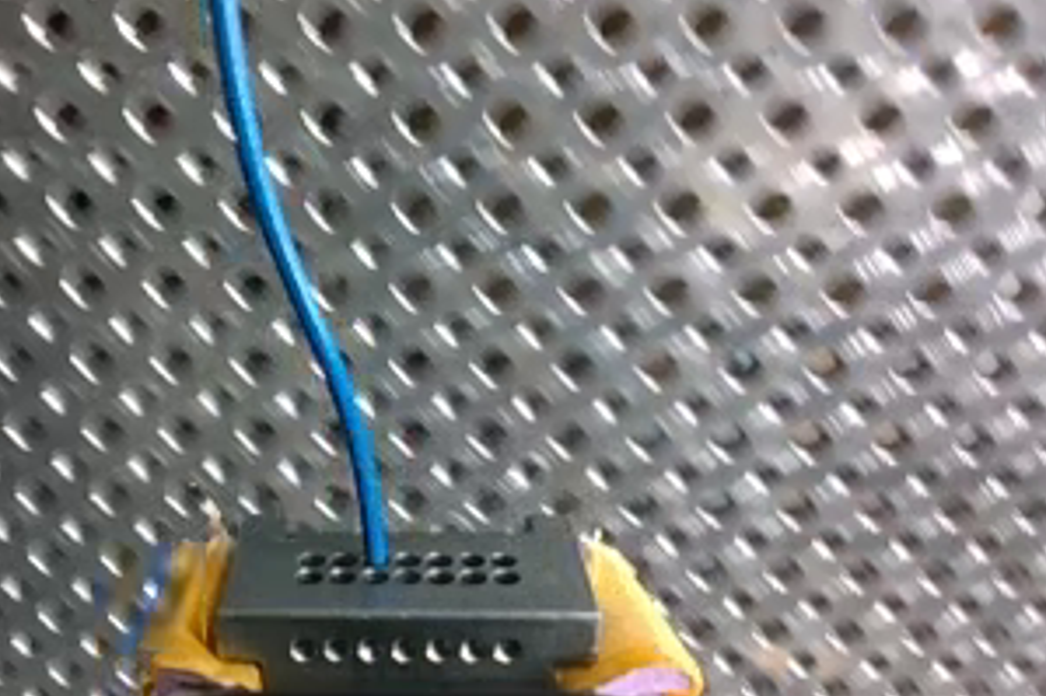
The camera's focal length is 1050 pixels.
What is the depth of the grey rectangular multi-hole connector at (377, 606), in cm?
11.4
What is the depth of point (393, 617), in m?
0.113
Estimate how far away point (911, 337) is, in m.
0.252
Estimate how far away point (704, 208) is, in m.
0.240
